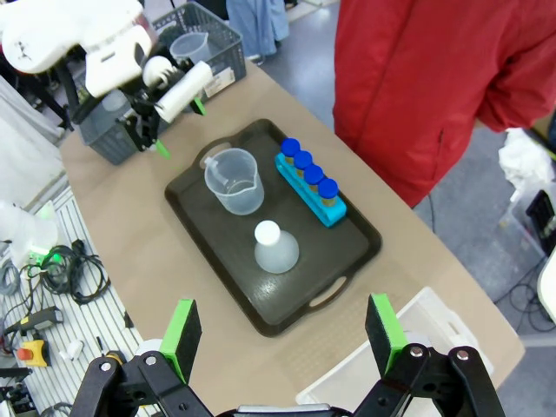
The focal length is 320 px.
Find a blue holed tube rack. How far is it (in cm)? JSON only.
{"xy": [319, 191], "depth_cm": 51.9}
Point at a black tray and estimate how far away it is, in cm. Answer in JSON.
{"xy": [273, 300], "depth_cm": 57.5}
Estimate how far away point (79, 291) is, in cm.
76.7
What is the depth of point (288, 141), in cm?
55.6
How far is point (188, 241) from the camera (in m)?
0.638
